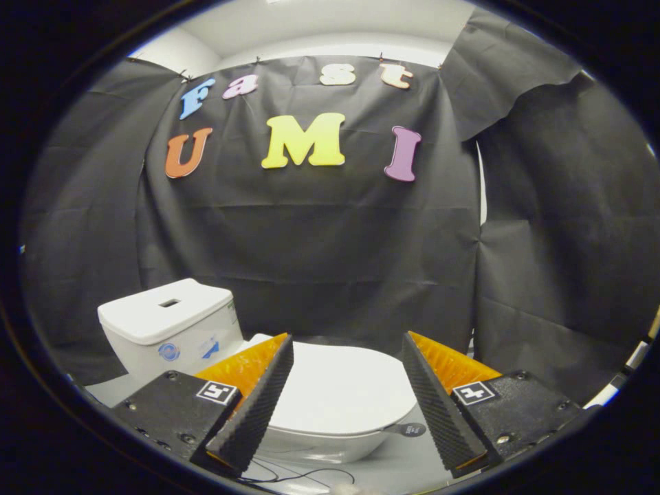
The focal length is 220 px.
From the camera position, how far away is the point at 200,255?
1.049 meters

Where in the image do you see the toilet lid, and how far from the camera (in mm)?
(339,392), 389 mm

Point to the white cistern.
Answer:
(171, 331)

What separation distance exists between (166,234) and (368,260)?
114.0 cm

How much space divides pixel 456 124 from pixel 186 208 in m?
1.461

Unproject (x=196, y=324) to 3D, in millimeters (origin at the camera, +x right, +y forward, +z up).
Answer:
(-290, 380, -182)

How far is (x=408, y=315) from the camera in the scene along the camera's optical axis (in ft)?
3.219

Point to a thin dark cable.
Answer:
[298, 476]

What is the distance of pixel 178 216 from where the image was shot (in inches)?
39.86

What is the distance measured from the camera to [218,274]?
3.491 feet

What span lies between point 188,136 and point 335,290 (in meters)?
1.310

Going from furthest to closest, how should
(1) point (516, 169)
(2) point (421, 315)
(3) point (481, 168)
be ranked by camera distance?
(2) point (421, 315) → (3) point (481, 168) → (1) point (516, 169)

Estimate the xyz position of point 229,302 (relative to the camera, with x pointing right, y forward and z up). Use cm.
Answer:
(-28.8, 56.7, -17.5)

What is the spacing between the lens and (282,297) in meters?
1.057

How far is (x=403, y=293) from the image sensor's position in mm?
985

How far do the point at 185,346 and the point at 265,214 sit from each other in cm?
77.4

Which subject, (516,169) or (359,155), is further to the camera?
(359,155)

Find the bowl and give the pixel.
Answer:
[325, 447]

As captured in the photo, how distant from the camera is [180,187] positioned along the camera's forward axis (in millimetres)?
986

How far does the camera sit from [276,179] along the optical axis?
953mm

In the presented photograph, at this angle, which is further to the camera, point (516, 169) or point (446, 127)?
point (446, 127)
